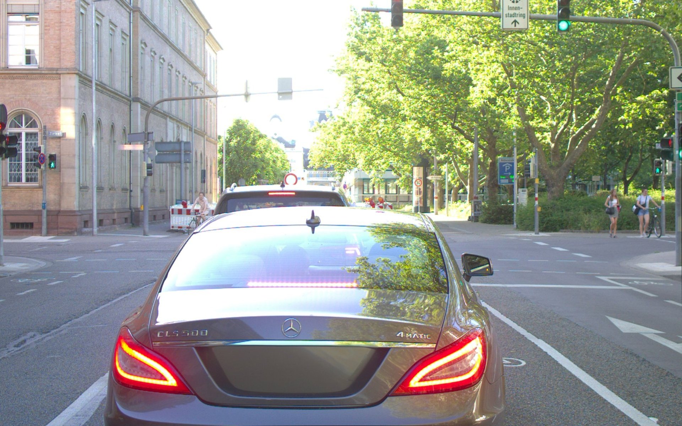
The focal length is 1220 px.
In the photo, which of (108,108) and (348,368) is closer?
(348,368)

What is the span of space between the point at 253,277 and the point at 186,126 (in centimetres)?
6476

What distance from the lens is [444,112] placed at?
77175mm

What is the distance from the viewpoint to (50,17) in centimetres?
4451

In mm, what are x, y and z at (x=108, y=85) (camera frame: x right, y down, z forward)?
(-9173, -4890, 48430)

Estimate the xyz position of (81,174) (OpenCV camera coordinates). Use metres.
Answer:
(-9.39, -1.26, 44.35)

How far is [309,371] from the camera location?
5.01 metres

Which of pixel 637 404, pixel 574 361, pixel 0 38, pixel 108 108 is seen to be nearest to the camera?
pixel 637 404

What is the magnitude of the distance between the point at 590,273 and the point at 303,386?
2029cm

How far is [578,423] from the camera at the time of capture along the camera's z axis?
8.23 m

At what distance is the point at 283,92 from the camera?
157 ft

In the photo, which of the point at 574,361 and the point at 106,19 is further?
the point at 106,19

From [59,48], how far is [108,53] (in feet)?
16.4

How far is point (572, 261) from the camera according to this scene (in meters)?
28.3

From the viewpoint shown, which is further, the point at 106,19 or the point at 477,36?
the point at 477,36

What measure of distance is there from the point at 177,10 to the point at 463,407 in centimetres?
6351

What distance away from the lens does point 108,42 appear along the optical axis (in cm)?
4946

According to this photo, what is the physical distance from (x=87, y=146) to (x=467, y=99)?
89.8 ft

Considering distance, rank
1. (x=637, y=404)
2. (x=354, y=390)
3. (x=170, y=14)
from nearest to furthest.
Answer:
(x=354, y=390), (x=637, y=404), (x=170, y=14)

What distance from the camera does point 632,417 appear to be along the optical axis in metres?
8.52

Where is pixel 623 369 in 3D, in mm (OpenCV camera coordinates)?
(2550, 1431, 10914)

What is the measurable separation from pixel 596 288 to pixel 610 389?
443 inches

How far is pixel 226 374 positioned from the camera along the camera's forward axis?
16.5ft
